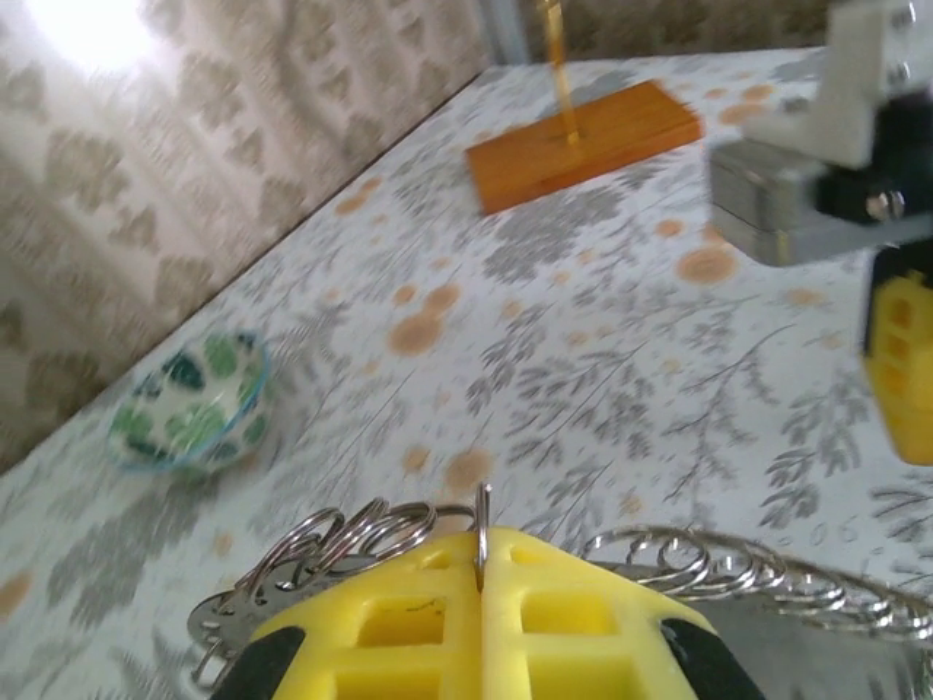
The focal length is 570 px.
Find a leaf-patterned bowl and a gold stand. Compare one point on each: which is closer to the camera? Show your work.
Leaf-patterned bowl: pixel (196, 416), depth ~ 43.5 cm
Gold stand: pixel (636, 123), depth ~ 53.5 cm
Comparison: 43.5 < 53.5
Answer: leaf-patterned bowl
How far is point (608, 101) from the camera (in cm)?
58.4
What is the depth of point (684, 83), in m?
0.596
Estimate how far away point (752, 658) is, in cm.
23.1
